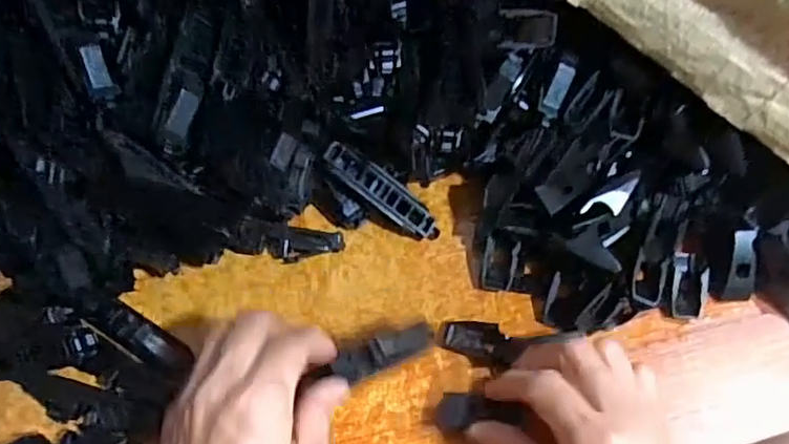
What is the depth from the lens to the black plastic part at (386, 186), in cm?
36.8
